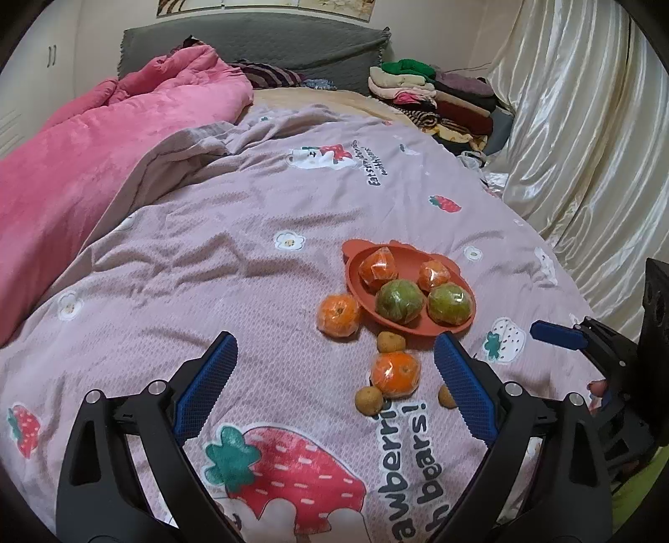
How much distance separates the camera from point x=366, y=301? 25.4cm
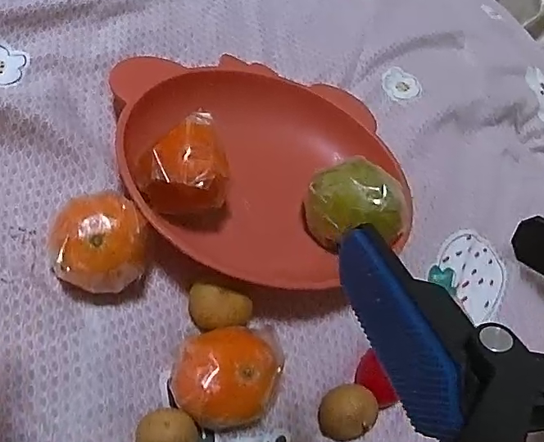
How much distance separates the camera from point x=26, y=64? 22.0cm
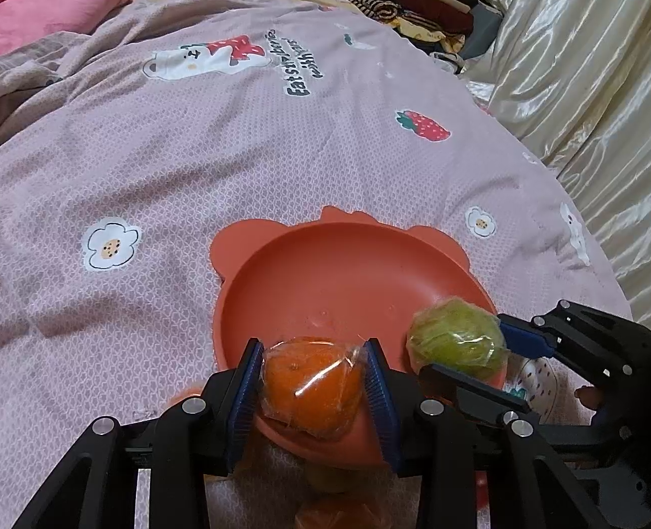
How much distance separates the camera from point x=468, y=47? 126.9cm
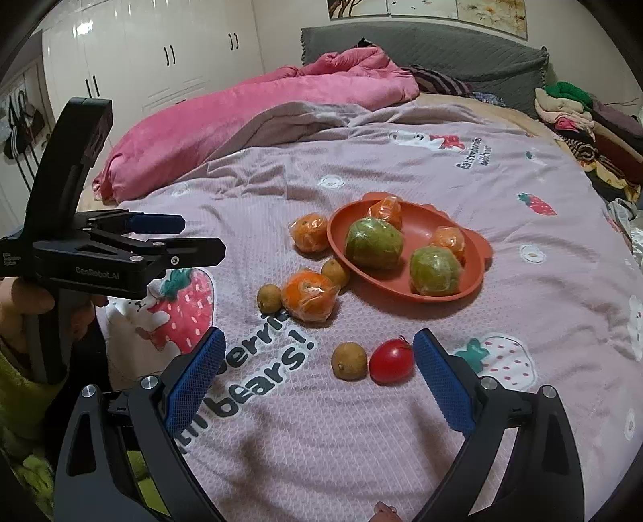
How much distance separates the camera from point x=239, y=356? 17.6cm
